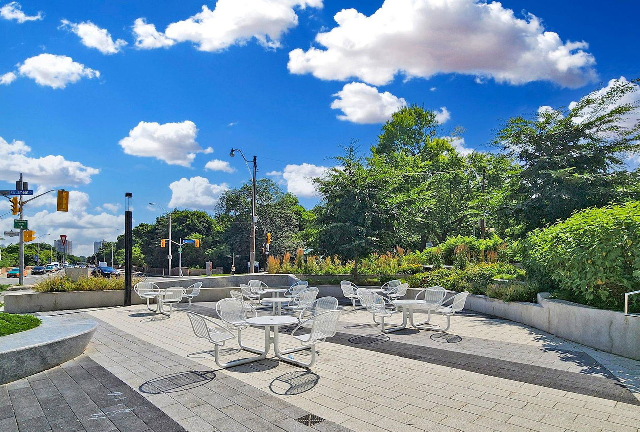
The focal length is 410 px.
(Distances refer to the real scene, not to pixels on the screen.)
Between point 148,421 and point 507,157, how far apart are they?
1811 centimetres

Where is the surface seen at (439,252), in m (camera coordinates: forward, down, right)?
(21.11, 1.88, 6.11)

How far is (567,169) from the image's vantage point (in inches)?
611

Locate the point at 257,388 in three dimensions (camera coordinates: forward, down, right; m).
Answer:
(5.81, 2.43, -0.89)

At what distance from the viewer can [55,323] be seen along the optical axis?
27.7 feet

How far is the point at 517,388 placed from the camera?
18.8 feet

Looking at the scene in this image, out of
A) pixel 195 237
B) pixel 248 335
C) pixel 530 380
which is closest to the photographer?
pixel 530 380

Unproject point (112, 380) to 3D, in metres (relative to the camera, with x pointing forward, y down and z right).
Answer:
(6.12, 2.45, -3.08)

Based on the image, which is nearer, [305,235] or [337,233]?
[337,233]

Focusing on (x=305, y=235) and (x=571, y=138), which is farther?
(x=305, y=235)

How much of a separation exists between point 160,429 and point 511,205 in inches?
634

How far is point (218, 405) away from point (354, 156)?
15.5m

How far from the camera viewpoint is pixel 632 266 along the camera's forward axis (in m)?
8.20

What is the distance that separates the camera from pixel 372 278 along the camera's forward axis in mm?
19172

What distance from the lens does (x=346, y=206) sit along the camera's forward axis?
1814 centimetres

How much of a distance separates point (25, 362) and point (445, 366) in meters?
6.60

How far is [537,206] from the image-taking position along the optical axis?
52.8 feet

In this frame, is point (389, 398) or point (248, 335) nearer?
point (389, 398)

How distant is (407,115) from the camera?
148ft

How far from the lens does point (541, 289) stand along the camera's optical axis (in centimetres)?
1165

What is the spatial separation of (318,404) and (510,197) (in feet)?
49.6

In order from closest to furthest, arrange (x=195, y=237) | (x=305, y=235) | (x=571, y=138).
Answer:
(x=571, y=138), (x=305, y=235), (x=195, y=237)

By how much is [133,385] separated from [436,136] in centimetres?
4449
